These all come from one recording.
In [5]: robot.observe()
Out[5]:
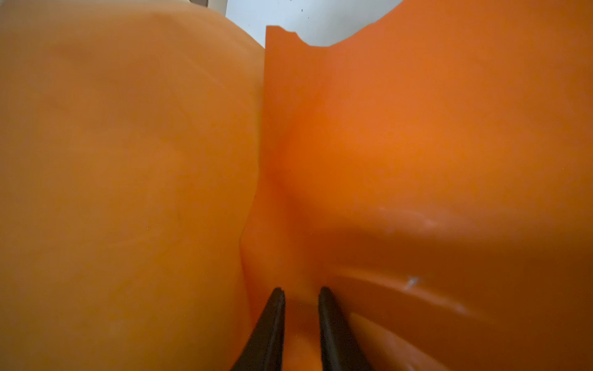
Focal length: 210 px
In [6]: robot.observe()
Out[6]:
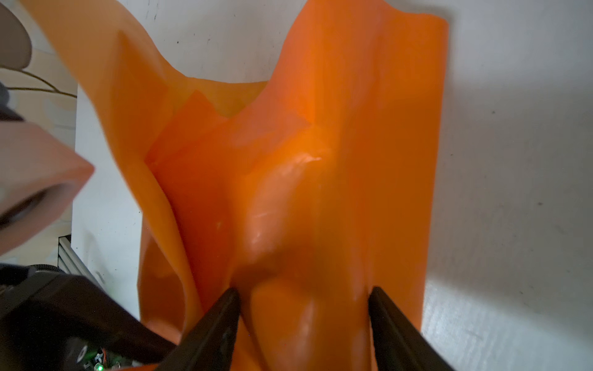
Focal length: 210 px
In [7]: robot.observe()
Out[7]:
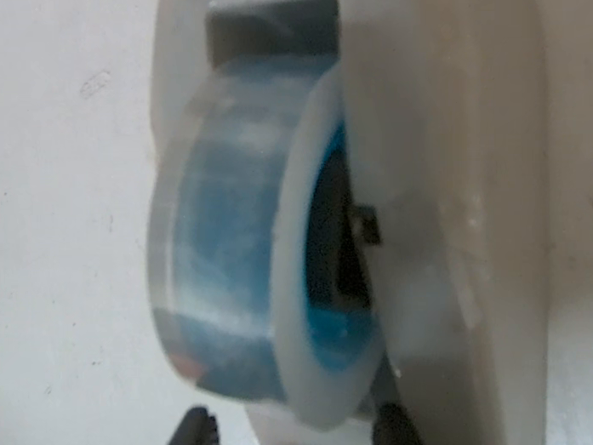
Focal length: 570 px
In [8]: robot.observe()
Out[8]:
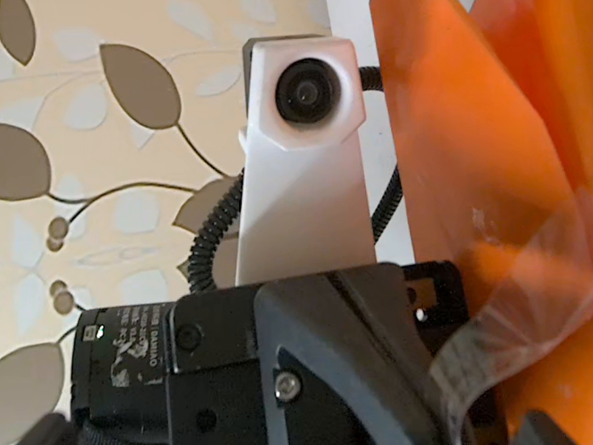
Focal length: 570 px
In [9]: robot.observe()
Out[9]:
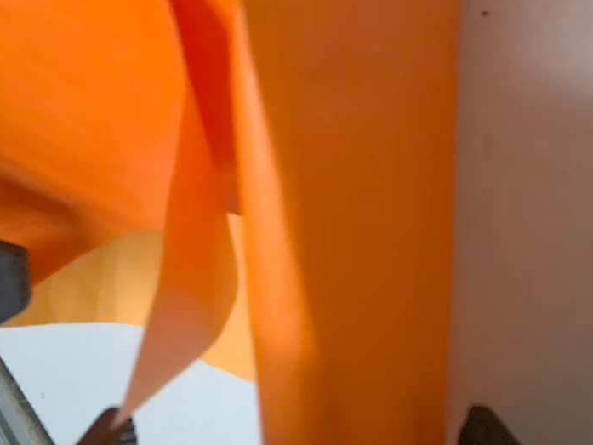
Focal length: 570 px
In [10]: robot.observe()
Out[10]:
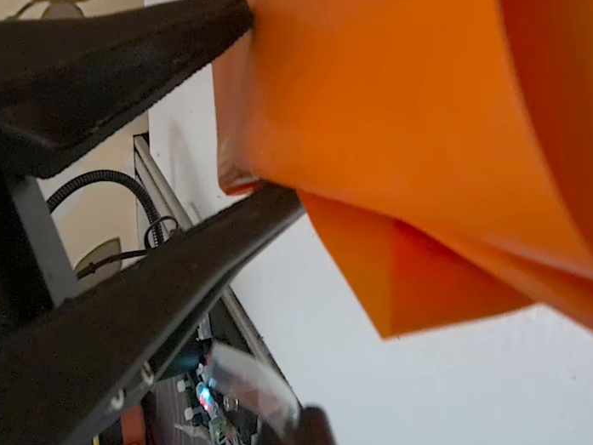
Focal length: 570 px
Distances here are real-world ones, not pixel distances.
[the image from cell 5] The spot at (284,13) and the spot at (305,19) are 6 centimetres apart.
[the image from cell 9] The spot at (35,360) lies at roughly 26 centimetres from the camera.
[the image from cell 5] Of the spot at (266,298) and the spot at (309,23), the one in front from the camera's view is the spot at (266,298).
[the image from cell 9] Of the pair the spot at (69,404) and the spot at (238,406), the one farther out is the spot at (69,404).
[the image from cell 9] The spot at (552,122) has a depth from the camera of 10 centimetres.
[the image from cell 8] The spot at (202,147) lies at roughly 81 centimetres from the camera.
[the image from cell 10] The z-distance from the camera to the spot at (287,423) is 9 centimetres.
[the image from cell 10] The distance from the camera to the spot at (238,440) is 44 centimetres.
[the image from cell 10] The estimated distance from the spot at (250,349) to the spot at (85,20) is 32 centimetres.
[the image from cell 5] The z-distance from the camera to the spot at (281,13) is 30 centimetres.
